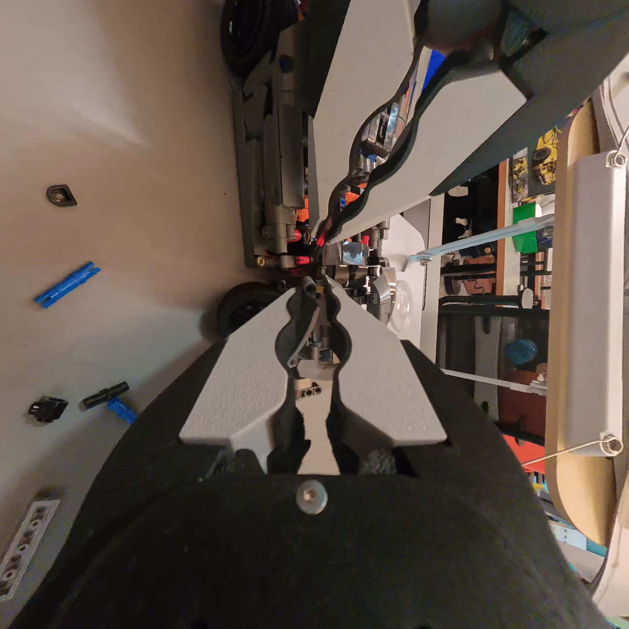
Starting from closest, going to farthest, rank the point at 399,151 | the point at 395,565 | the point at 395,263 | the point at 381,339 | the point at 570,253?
the point at 395,565 → the point at 381,339 → the point at 399,151 → the point at 570,253 → the point at 395,263

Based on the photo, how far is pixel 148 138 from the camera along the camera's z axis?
0.130 m

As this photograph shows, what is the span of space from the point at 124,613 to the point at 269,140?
0.556 ft

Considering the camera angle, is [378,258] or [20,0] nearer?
[20,0]

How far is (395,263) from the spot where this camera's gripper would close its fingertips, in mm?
206

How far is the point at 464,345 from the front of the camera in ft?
3.500

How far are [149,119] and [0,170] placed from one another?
0.213ft

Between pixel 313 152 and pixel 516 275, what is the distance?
2.005 metres

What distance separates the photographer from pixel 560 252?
0.661ft

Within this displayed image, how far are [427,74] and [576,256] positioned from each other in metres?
0.260

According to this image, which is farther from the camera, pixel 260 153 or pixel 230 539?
pixel 260 153

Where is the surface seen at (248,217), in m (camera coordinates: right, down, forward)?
(-0.041, -0.060, 0.162)

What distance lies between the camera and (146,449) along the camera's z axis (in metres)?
0.060

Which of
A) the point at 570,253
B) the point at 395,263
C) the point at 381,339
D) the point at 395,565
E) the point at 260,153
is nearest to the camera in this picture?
the point at 395,565

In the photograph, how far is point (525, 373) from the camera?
1.265 meters

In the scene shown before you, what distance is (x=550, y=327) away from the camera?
20.1 cm

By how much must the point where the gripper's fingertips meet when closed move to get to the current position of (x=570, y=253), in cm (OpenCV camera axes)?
(18.9, -3.0, 4.3)

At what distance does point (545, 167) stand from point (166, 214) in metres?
1.895

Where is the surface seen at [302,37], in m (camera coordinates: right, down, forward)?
(-0.006, -0.136, 0.130)

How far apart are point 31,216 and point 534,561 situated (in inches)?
6.96

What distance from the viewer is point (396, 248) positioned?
32.5cm

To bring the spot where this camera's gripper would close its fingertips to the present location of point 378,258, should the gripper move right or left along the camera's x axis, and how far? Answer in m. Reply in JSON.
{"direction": "right", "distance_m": 0.052}

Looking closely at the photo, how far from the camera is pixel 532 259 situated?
2.315 m

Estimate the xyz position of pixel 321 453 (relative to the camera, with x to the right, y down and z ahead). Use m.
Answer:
(0.006, 0.123, 0.234)

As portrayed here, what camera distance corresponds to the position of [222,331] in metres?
0.145

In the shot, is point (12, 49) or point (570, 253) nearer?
point (12, 49)

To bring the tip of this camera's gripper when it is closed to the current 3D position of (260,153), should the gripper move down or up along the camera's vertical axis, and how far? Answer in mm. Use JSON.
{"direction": "up", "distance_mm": 78}
